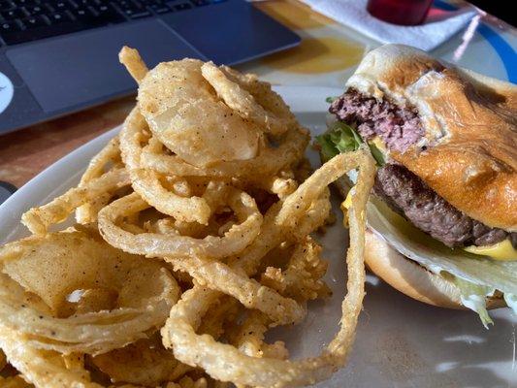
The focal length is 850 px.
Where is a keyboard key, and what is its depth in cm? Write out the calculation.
Location: (108, 15)
Edges: (92, 9), (124, 20)
Apparent span = sqrt((124 - 92)^2 + (20 - 9)^2) = 34 px
Real span ≈ 1.9 cm
Depth = focal length * real span / apparent span = 850 * 1.9 / 34 = 47.5 cm
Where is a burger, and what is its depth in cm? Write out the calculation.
Location: (434, 177)
Edges: (393, 45), (484, 324)
Apparent span = sqrt((484 - 393)^2 + (324 - 45)^2) = 293 px
Real span ≈ 11.0 cm
Depth = focal length * real span / apparent span = 850 * 11.0 / 293 = 31.9 cm
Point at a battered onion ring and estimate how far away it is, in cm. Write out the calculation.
Location: (275, 368)
Edges: (217, 377), (372, 162)
Apparent span = sqrt((372 - 217)^2 + (377 - 162)^2) = 265 px
Real span ≈ 8.1 cm
Depth = focal length * real span / apparent span = 850 * 8.1 / 265 = 26.0 cm
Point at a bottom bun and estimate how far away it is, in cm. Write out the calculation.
Location: (414, 276)
Edges: (365, 251), (501, 307)
Apparent span = sqrt((501 - 365)^2 + (307 - 251)^2) = 147 px
Real span ≈ 5.5 cm
Depth = focal length * real span / apparent span = 850 * 5.5 / 147 = 31.8 cm
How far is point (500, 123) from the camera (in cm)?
31.9
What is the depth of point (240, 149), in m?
0.300
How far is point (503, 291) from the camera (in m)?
0.308
